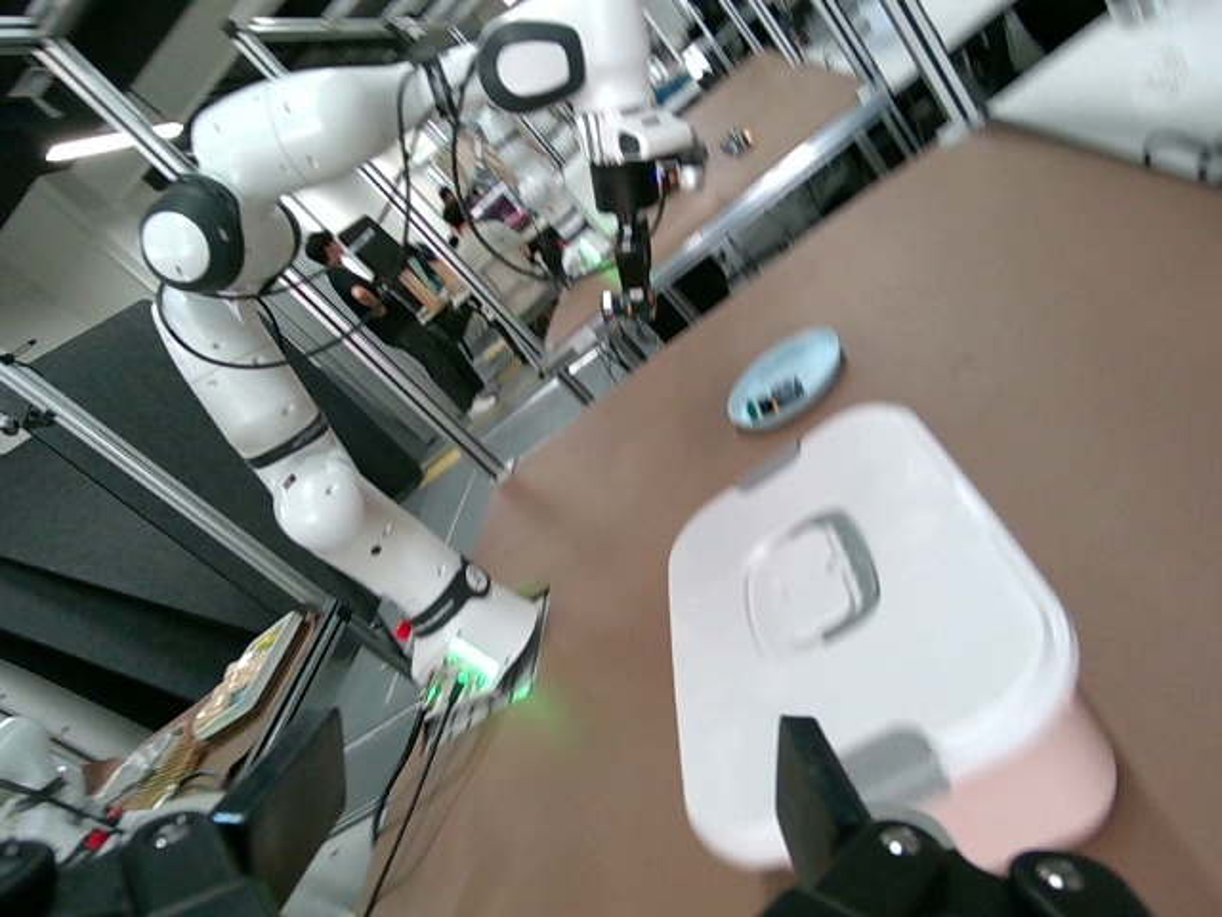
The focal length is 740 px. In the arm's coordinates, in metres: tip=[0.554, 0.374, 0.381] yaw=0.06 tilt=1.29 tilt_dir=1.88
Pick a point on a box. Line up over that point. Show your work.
Box: pixel (869, 631)
Where the gripper would land: below the image
Gap right in the image: about 0.015 m
Gap up in the image: about 0.222 m
Image right, in the arm's axes = (cos(yaw), sin(yaw)) = (cos(0.06), sin(0.06)) = (0.998, 0.060)
Image up, in the arm's axes = (-sin(yaw), cos(yaw)) = (-0.060, 0.998)
Move = gap right * image right + gap up * image up = 0.015 * (0.998, 0.060) + 0.222 * (-0.060, 0.998) = (0.002, 0.222) m
New position = tip + move = (0.554, 0.374) + (0.002, 0.222) = (0.556, 0.596) m
Distance to move = sqrt(0.002^2 + 0.222^2) = 0.222 m
Already lined up (within 0.02 m)? 0.222 >= 0.02, so no
